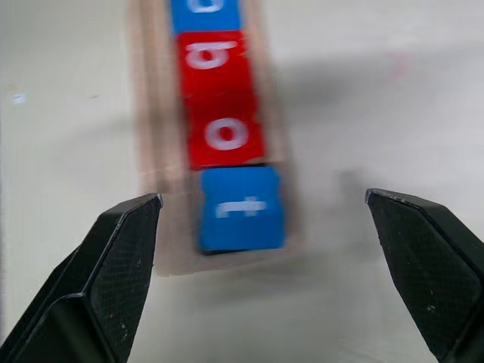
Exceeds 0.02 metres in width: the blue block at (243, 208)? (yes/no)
yes
